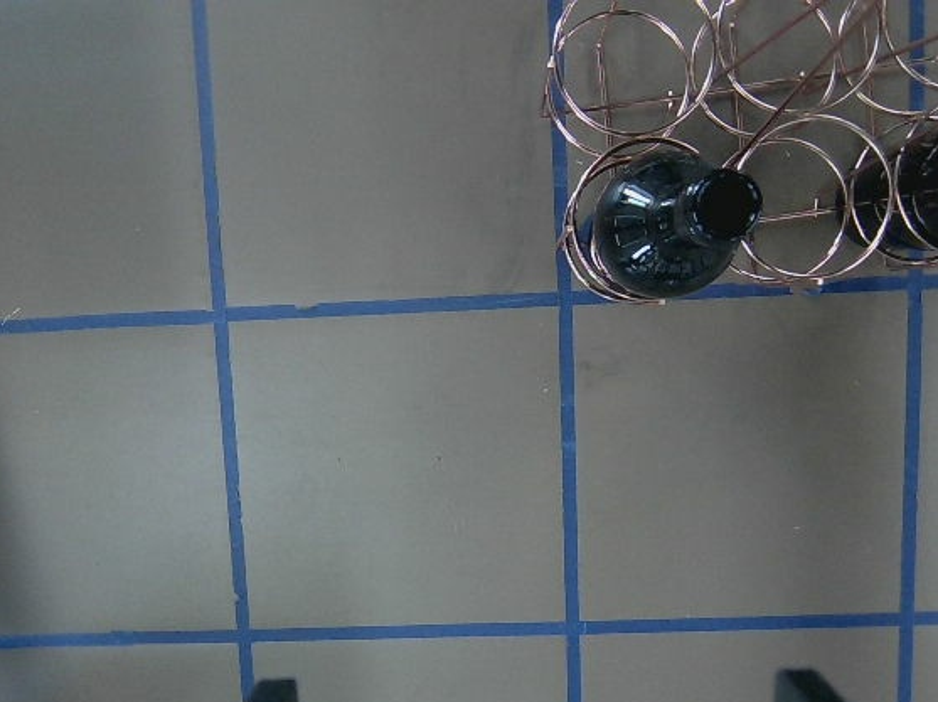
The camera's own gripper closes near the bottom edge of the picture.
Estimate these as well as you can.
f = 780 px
Q: Which way, and how far, should the hand shift sideways to be centered on the bottle at pixel (x=666, y=228)?
A: My estimate is 8 cm to the right.
Q: How much approach distance remains between the fingertips and the bottle at pixel (x=666, y=228)?
A: 21 cm along the approach axis.
Q: To aim at the bottle at pixel (x=666, y=228), must I shift up or down in what my camera sees?
A: Up, toward the bottle at pixel (x=666, y=228).
